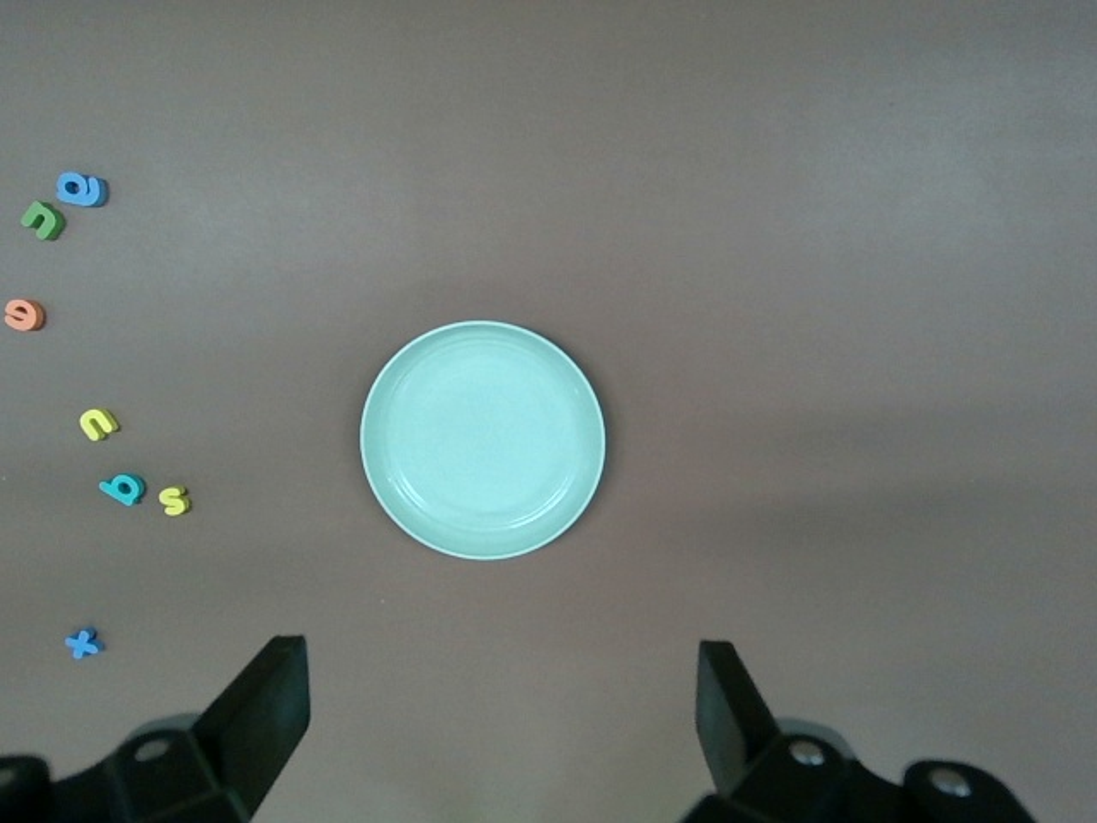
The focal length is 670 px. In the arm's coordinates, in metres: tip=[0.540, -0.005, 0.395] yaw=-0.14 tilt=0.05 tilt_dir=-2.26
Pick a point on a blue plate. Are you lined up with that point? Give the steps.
Blue plate: pixel (482, 419)
Going straight down, the gripper lands at: (547, 411)
Gap right in the image ≈ -0.055 m
Gap up in the image ≈ -0.007 m
Image right, in the arm's axes = (cos(yaw), sin(yaw)) = (cos(-0.14), sin(-0.14)) = (0.990, -0.140)
Image up, in the arm's axes = (-sin(yaw), cos(yaw)) = (0.140, 0.990)
Move = gap right × image right + gap up × image up = -0.055 × (0.990, -0.140) + (-0.007) × (0.140, 0.990) = (-0.055, 0.001) m
New position = tip + move = (0.540, -0.005) + (-0.055, 0.001) = (0.485, -0.004) m
Length of the move = √((-0.055)² + 0.001²) = 0.055 m
Lined up (within 0.02 m)? 0.055 ≥ 0.02, so no
